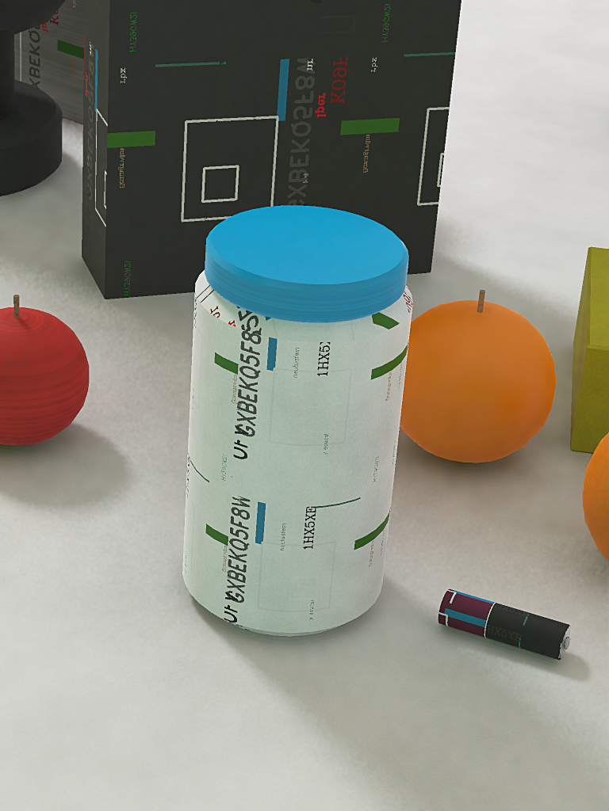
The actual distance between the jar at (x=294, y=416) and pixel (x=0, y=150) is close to 45.8 centimetres.
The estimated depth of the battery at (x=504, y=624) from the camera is 70.5 centimetres.
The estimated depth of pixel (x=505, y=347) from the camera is 79.6 centimetres.
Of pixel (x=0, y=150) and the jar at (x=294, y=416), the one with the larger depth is pixel (x=0, y=150).
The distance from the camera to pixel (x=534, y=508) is 80.3 centimetres.
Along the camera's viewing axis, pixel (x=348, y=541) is 68.7 centimetres out.
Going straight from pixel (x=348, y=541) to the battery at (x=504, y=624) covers 7.2 centimetres.
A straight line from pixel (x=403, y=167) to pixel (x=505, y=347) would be 21.0 centimetres long.
